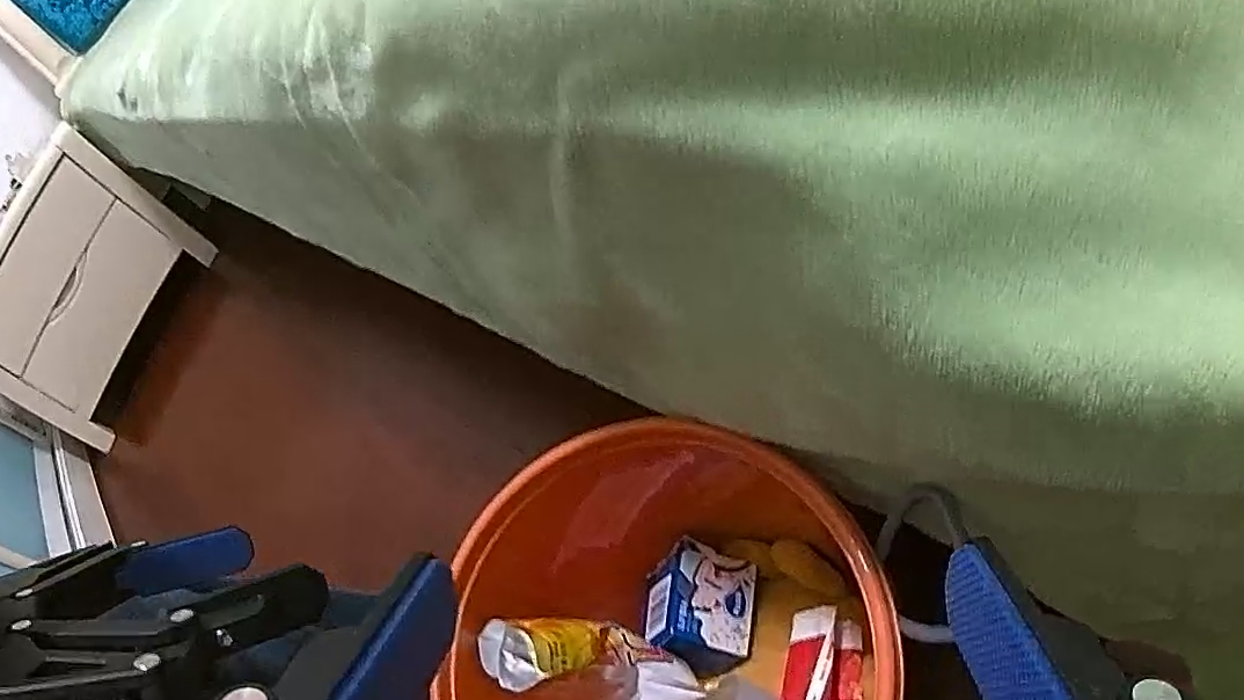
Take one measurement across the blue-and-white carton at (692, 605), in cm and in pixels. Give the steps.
Actual size ≈ 6.8 cm
Opposite edges: (647, 601), (755, 612)
Size in pixels = √((755 - 647)² + (612 - 601)²) = 109 px
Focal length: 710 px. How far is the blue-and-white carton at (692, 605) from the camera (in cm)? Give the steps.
Distance = focal length · actual size / size in pixels = 710 · 6.8 / 109 = 44.3 cm
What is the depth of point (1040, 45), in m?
0.100
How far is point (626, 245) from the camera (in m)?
0.215
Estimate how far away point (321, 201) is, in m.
0.408
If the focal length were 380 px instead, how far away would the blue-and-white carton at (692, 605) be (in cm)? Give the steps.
Distance = focal length · actual size / size in pixels = 380 · 6.8 / 109 = 23.7 cm
